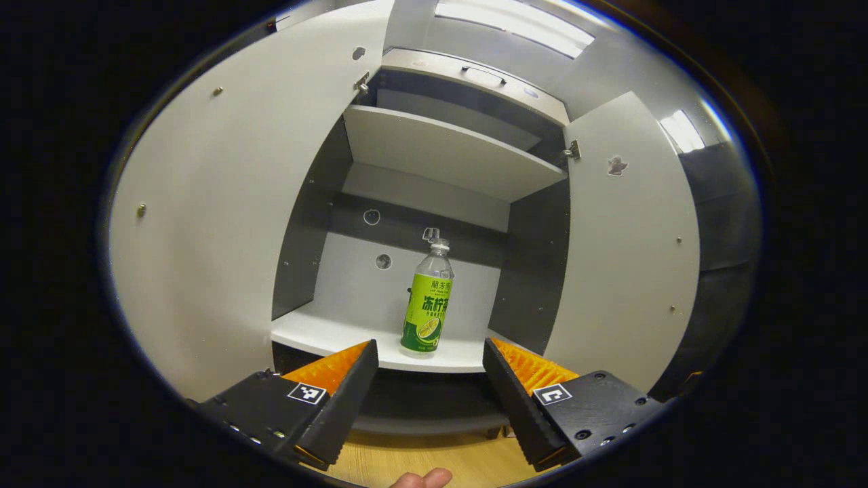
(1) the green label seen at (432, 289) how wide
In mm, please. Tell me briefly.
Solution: Side to side, the width of the green label seen at (432, 289) is about 53 millimeters.
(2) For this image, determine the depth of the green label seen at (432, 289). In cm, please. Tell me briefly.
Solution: Along the camera's viewing axis, the green label seen at (432, 289) is 29.9 centimeters out.
